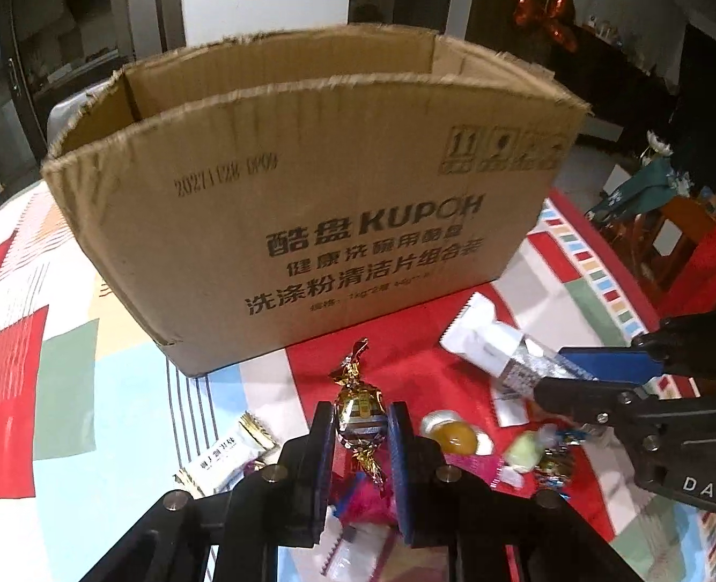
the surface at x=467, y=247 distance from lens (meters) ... 0.180
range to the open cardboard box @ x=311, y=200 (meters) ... 0.113
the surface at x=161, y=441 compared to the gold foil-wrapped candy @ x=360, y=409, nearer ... gold foil-wrapped candy @ x=360, y=409
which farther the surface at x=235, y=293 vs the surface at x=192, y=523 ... surface at x=235, y=293
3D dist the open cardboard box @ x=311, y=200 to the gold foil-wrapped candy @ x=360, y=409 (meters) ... 0.078
